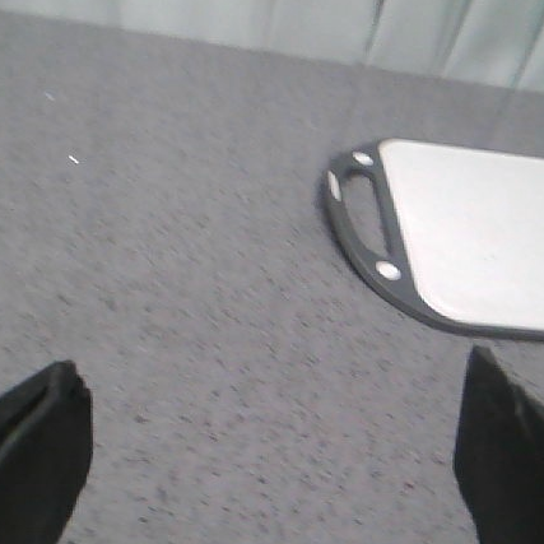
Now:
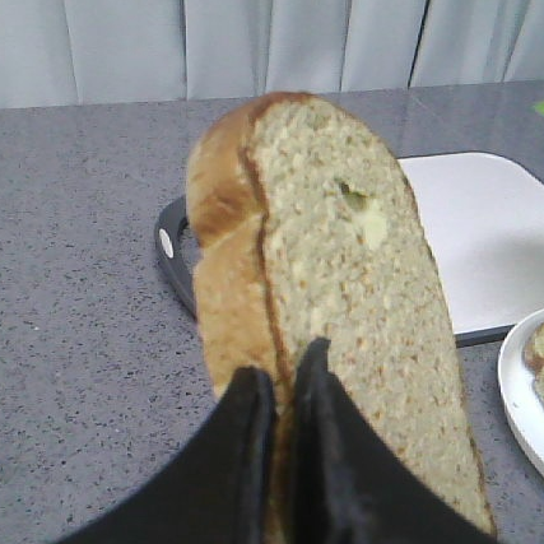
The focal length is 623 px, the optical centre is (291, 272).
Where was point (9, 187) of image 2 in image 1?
[196, 109]
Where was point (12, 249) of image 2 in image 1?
[193, 161]
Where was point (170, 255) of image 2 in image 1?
[336, 197]
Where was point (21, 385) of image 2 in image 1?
[187, 274]
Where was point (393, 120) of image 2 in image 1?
out of view
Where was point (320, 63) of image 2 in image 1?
[503, 56]
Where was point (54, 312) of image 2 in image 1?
[222, 222]
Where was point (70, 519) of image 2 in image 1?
[216, 393]
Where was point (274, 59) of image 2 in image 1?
[459, 43]
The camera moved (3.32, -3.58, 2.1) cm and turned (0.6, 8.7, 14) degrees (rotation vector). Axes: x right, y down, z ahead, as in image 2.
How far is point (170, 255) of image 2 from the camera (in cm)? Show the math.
Match in image 1: (336, 197)
Lens distortion: small
Without the rotation = (336, 197) rotated by (-0.6, -8.7, -14) degrees = (223, 206)
Disparity in x = 223 − 170 = 53 px
Pixels from centre = 223 − 291 = -68 px
Depth = (focal length × move right − pixels from centre × move ahead) ÷ disparity = (623 × 3.32 − (-68) × 2.1) ÷ 53 = (2068.36 − (-142.8)) ÷ 53 = 2211.16 ÷ 53 = 41.7 cm
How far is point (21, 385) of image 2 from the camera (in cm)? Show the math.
Match in image 1: (187, 274)
Lens distortion: small
Without the rotation = (187, 274) rotated by (-0.6, -8.7, -14) degrees = (92, 319)
Disparity in x = 92 − 21 = 71 px
Pixels from centre = 92 − 291 = -199 px
Depth = (focal length × move right − pixels from centre × move ahead) ÷ disparity = (623 × 3.32 − (-199) × 2.1) ÷ 71 = (2068.36 − (-417.9)) ÷ 71 = 2486.26 ÷ 71 = 35.0 cm
